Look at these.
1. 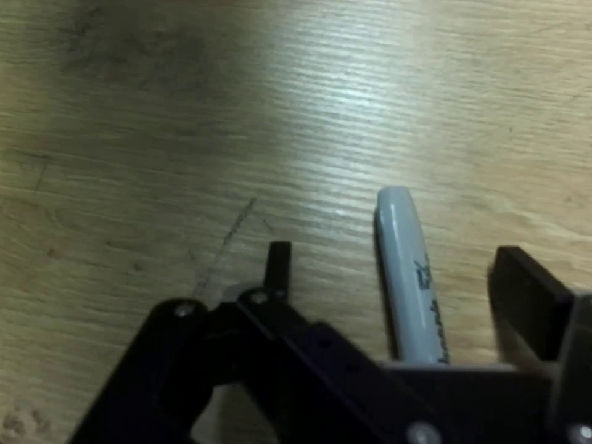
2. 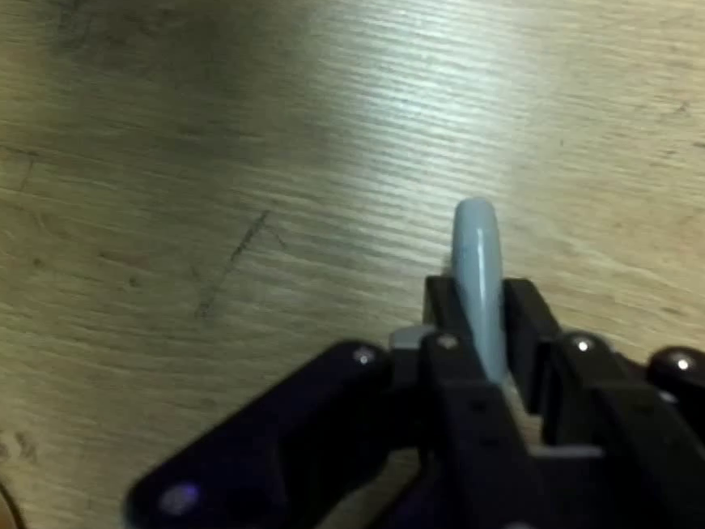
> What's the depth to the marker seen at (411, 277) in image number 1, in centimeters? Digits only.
14.9
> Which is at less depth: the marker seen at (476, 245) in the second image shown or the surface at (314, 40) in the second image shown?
marker seen at (476, 245) in the second image shown
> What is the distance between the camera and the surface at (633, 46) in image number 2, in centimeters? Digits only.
21.5
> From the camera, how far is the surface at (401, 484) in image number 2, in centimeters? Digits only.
19.1
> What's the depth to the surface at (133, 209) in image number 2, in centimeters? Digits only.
21.2
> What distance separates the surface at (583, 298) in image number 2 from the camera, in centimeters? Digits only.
19.7
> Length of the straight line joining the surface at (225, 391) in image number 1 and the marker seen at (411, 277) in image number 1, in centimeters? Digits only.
7.7
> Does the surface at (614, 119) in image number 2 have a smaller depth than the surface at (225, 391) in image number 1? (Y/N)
N
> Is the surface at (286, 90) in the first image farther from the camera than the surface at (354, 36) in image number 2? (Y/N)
N
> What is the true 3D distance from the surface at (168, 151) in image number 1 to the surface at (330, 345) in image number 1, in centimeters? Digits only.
12.4
